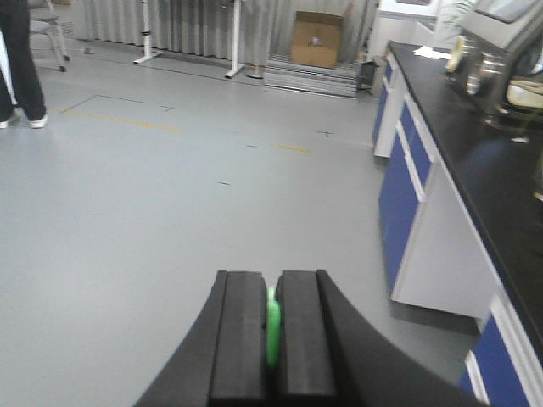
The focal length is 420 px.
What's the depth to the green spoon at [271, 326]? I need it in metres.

0.067

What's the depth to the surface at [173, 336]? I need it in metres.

1.318

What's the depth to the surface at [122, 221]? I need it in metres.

1.835

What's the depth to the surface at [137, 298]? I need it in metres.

1.441

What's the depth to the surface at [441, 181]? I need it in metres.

1.331

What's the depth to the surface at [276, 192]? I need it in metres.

2.360

